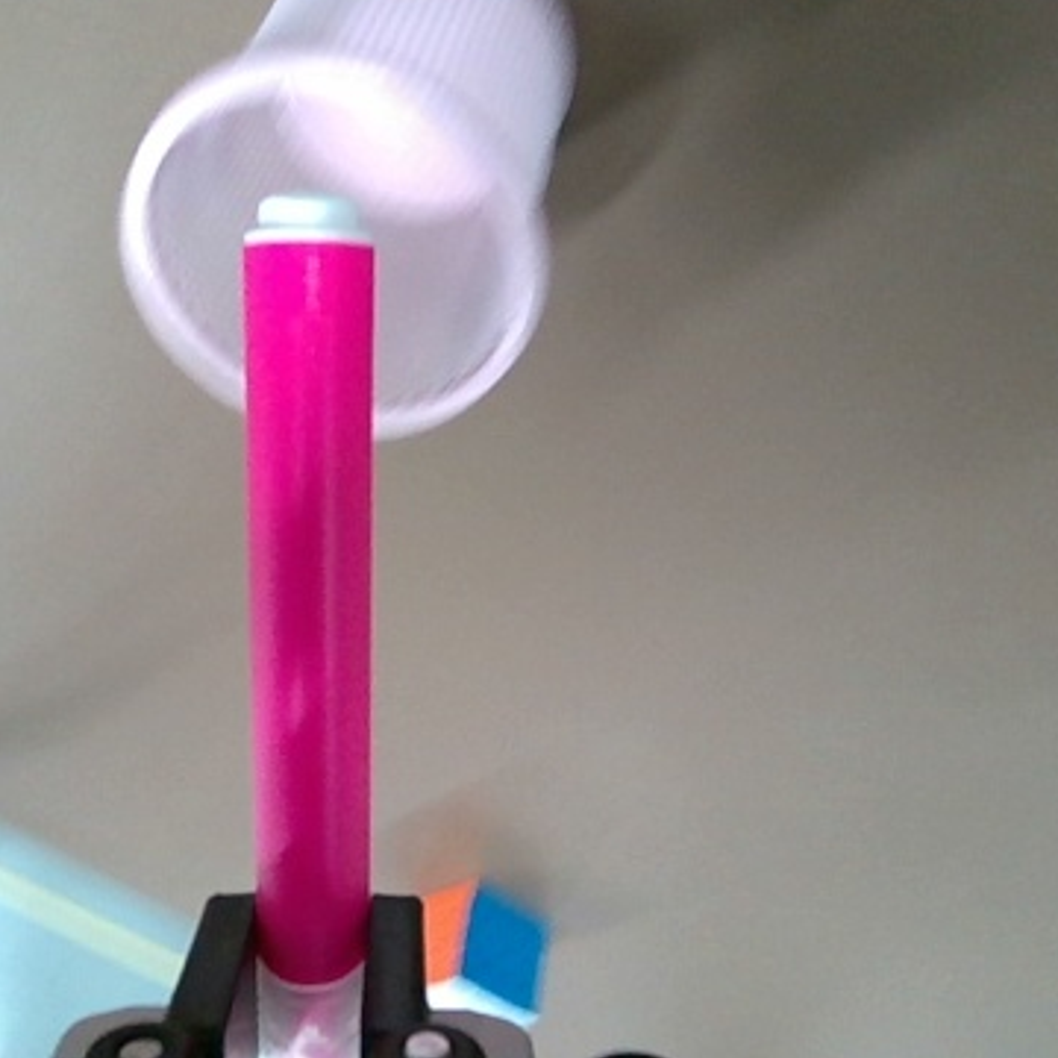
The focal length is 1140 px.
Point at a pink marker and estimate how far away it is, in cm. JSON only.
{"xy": [304, 254], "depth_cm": 12.0}
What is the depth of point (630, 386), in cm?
36.1
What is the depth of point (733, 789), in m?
0.517
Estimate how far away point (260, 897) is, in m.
0.145
